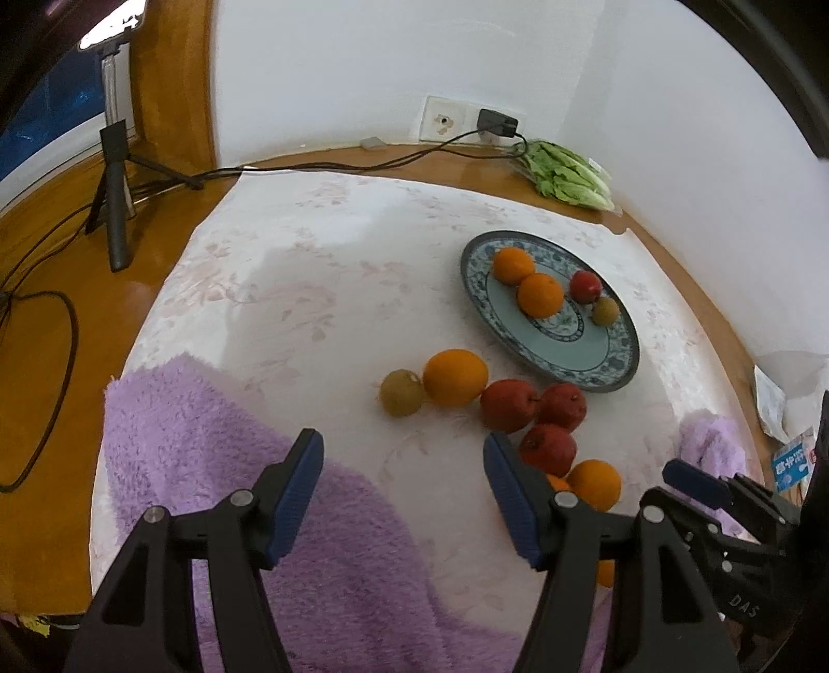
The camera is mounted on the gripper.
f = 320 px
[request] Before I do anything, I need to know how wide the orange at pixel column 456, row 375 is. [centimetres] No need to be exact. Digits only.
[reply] 4
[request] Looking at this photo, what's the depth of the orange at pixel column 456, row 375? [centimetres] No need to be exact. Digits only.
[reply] 16
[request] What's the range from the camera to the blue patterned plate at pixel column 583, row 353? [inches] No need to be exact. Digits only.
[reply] 9
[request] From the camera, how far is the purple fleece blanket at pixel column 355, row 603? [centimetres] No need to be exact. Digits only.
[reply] 10
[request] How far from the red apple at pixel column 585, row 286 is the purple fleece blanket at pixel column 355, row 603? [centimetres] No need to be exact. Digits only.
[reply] 28
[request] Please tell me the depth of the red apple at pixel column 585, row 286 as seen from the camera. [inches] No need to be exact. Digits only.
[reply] 10
